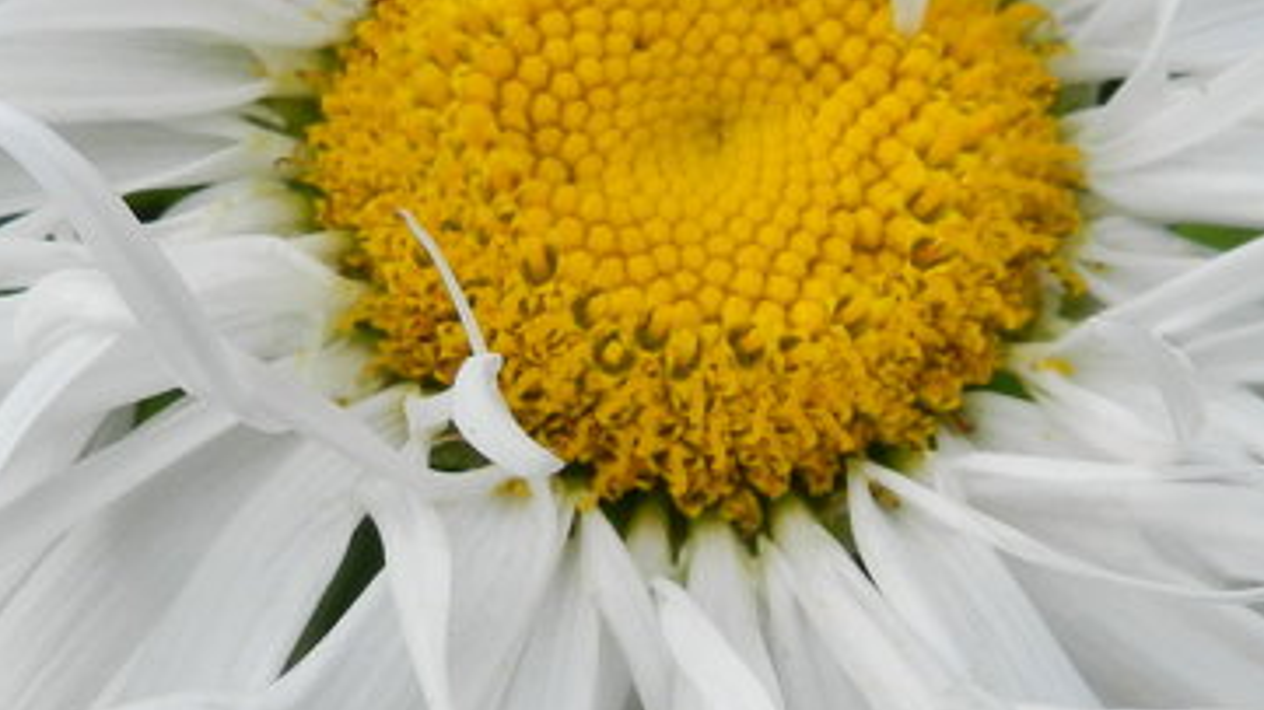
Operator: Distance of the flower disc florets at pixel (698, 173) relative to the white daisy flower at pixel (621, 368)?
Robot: ~0.3 in
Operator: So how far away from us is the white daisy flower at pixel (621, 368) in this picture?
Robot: ~7.2 in
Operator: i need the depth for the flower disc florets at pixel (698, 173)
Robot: ~7.3 in
